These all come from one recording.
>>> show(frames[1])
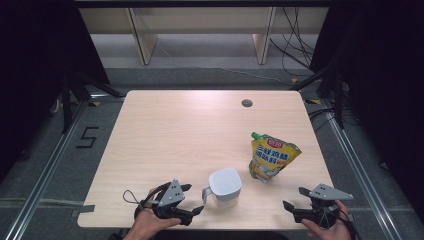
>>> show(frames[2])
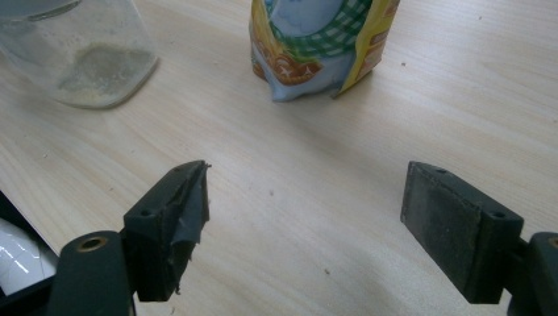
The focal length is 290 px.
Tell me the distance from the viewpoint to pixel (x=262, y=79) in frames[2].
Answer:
8.2 inches
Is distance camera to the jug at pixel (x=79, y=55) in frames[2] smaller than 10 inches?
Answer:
Yep
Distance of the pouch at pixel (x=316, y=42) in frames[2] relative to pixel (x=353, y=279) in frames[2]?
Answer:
4.5 inches
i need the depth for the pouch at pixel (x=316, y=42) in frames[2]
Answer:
5.6 inches
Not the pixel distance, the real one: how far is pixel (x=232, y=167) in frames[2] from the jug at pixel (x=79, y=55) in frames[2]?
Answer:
5.0 inches
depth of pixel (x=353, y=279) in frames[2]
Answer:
5.0 inches
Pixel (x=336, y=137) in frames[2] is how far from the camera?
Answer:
6.8 inches
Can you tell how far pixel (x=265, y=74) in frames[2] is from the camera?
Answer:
7.3 inches
